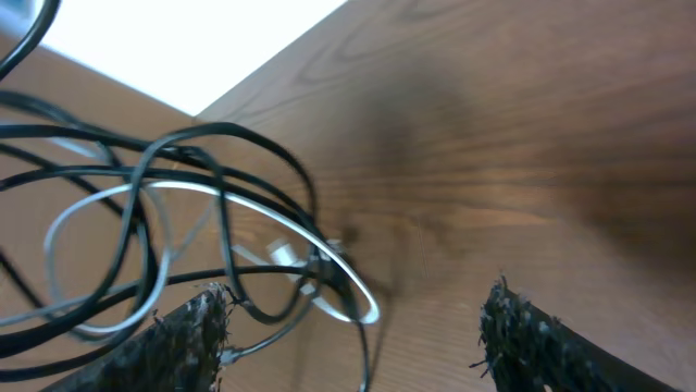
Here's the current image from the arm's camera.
Order the spot at pixel x=631, y=39 and the spot at pixel x=139, y=138 by distance to the camera: which is closest? Return JSON.
Answer: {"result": "spot at pixel x=631, y=39"}
Which one's further back, the spot at pixel x=647, y=168 or the spot at pixel x=87, y=224? Return JSON.
Answer: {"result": "spot at pixel x=87, y=224"}
How far back from the lens is the spot at pixel x=619, y=113? I need it in inches. Return JSON.
Answer: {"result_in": 7.9}
What's the distance to the spot at pixel x=564, y=305 from the camera position? I need it in inches. Return JSON.
Answer: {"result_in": 7.4}
What's the z-distance of the spot at pixel x=410, y=320 from the camera? I need it in inches. Return JSON.
Answer: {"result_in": 10.0}
How far would I have to move to get from the spot at pixel x=647, y=168 to the spot at pixel x=139, y=138 in a straight line? I need it in inches. Return JSON.
Answer: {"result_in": 37.1}
